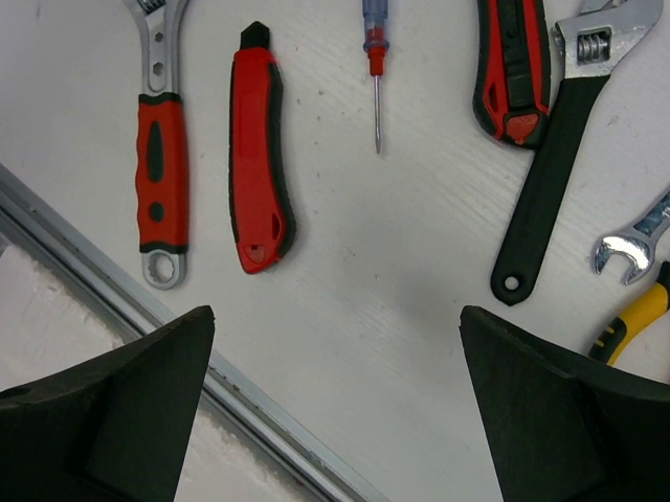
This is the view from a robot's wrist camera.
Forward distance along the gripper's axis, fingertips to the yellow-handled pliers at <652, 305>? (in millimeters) About 41 millimeters
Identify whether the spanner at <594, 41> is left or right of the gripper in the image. Right
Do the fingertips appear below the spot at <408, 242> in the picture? Yep
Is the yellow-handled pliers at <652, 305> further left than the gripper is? Nope
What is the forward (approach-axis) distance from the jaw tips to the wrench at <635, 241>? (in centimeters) About 7.2 centimeters
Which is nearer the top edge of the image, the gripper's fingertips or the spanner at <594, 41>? The spanner at <594, 41>
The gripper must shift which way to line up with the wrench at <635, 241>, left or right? Right
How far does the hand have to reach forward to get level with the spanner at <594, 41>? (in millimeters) About 146 millimeters
